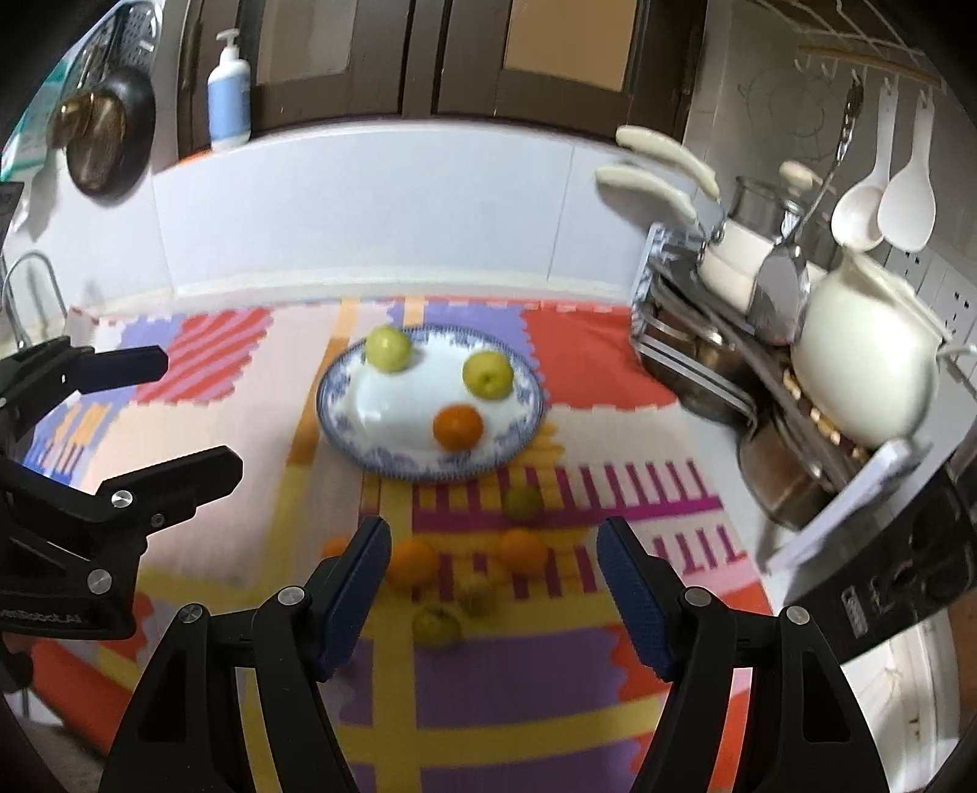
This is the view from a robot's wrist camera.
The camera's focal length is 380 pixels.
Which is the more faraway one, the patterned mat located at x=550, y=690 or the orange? orange
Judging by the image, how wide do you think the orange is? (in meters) 0.042
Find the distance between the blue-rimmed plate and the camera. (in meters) 0.318
